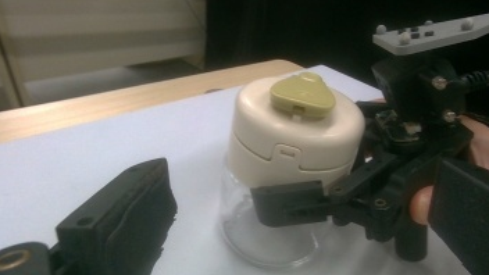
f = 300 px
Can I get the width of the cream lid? approx. 2.9 in
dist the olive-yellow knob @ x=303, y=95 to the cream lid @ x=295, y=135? approx. 0.9 in
